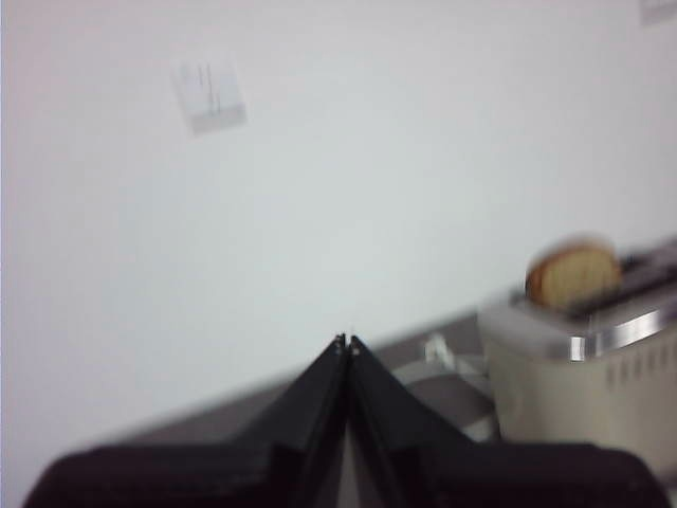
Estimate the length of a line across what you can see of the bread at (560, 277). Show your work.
True size: about 10.5 cm
Edge pixels: (527, 292), (614, 255)
Apparent size = sqrt((614 - 527)^2 + (292 - 255)^2) = 95 px
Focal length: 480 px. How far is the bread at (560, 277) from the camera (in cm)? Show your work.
Distance = focal length * true size / apparent size = 480 * 10.5 / 95 = 53.1 cm
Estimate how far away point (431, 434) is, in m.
0.08
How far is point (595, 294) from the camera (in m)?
0.47
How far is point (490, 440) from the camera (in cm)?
57.2
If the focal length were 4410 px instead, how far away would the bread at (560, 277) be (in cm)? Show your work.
Distance = focal length * true size / apparent size = 4410 * 10.5 / 95 = 487.4 cm
